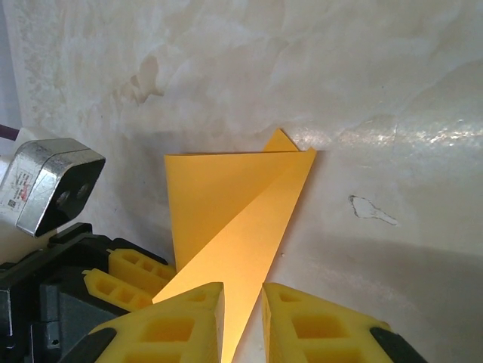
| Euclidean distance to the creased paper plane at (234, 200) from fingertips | 0.056 m |
